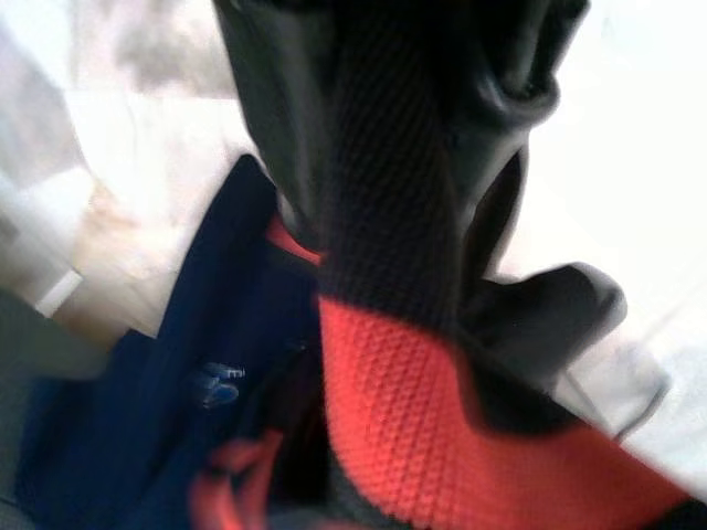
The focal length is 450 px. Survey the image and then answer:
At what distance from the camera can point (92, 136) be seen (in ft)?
3.112

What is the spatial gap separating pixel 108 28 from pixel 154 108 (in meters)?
0.156

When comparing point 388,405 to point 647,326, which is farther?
point 647,326

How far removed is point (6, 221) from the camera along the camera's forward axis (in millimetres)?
1099

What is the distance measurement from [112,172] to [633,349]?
42.87 inches

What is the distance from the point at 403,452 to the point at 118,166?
3.528 ft

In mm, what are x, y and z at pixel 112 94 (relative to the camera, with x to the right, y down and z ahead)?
(-476, -326, 877)

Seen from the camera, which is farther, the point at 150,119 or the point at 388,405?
the point at 150,119

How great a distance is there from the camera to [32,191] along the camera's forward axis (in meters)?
1.140

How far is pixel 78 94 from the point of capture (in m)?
0.906

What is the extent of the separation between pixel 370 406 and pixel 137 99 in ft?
3.185

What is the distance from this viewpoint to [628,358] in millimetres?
768

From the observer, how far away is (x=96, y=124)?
0.928 metres

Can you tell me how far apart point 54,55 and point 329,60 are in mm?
1090

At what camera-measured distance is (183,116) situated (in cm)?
84.2

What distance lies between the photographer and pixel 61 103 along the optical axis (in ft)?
3.068

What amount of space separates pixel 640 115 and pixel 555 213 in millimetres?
176

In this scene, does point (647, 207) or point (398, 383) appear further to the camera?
point (647, 207)

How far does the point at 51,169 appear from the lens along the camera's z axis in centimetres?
107.2

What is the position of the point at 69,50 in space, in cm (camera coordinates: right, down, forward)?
(-55.6, -40.9, 87.0)

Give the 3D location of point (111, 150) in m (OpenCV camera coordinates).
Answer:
(-0.520, -0.234, 0.953)
